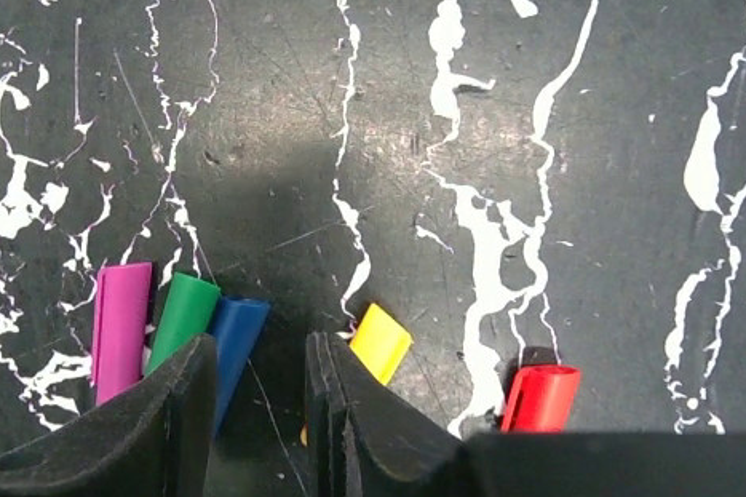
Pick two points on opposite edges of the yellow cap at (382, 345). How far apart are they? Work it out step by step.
Actual size: about 1.5 cm
Opposite edges: (355, 330), (404, 357)
Size in the image = sqrt((404 - 355)^2 + (357 - 330)^2) = 56 px
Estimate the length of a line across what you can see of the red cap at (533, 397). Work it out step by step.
Actual size: about 1.5 cm
Opposite edges: (510, 391), (570, 407)
Size in the image = sqrt((570 - 510)^2 + (407 - 391)^2) = 62 px
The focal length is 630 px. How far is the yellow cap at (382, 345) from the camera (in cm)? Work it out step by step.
Distance = focal length * actual size / size in the image = 630 * 1.5 / 56 = 16.9 cm
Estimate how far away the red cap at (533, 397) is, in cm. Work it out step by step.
Distance = focal length * actual size / size in the image = 630 * 1.5 / 62 = 15.2 cm
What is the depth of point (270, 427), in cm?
17.4
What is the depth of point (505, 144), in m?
0.161
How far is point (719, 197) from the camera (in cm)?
16.1
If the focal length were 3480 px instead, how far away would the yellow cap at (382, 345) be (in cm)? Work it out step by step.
Distance = focal length * actual size / size in the image = 3480 * 1.5 / 56 = 93.2 cm
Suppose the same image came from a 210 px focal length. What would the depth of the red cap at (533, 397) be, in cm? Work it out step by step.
Distance = focal length * actual size / size in the image = 210 * 1.5 / 62 = 5.1 cm
